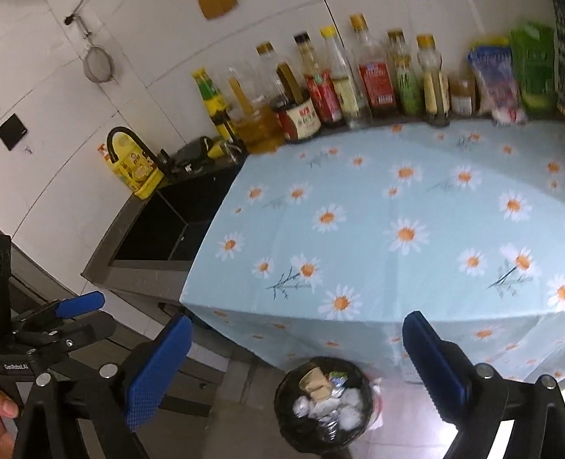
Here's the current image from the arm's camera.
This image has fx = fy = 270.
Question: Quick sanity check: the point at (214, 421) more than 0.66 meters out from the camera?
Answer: yes

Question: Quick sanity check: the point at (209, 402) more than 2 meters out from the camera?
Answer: no

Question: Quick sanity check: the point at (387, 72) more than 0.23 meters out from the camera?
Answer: yes

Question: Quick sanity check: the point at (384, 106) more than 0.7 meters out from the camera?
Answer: no

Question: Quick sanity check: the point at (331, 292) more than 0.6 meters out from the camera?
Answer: no

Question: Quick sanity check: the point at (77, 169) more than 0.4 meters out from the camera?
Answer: yes

